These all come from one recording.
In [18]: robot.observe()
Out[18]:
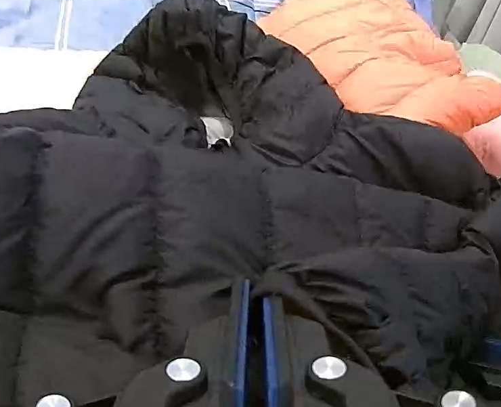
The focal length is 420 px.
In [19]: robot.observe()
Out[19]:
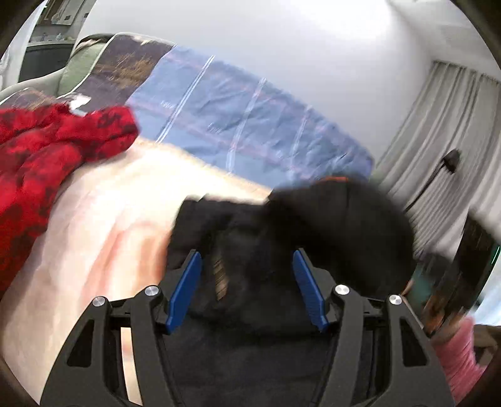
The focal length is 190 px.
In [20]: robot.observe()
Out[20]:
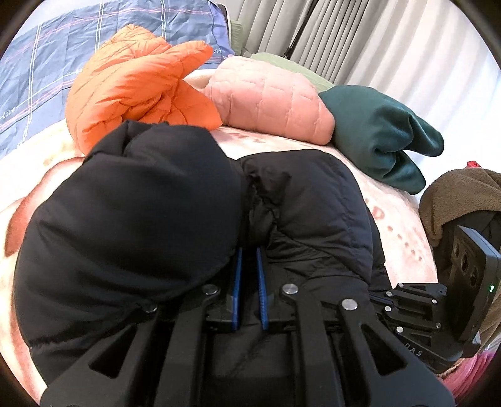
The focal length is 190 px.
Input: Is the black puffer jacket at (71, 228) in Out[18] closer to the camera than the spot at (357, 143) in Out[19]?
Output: Yes.
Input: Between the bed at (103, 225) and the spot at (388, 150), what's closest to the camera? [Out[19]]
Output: bed at (103, 225)
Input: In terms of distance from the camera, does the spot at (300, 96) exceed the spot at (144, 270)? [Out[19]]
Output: Yes.
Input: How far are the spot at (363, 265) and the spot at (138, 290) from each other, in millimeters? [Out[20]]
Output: 125
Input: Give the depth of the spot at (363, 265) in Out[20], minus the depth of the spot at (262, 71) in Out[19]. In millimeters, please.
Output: -847
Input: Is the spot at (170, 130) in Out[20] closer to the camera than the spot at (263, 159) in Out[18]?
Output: Yes.
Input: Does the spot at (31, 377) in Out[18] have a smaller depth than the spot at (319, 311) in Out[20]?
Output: No.
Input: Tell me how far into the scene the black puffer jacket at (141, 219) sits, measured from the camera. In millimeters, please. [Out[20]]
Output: 63
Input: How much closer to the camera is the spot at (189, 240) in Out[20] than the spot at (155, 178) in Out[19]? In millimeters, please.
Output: 382
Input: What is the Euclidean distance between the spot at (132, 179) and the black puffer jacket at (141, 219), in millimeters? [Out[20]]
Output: 15
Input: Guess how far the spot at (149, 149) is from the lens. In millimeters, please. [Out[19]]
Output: 547
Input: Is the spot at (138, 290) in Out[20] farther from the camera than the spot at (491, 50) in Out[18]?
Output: No.
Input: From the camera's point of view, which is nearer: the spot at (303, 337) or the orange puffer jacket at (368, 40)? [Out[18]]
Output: spot at (303, 337)
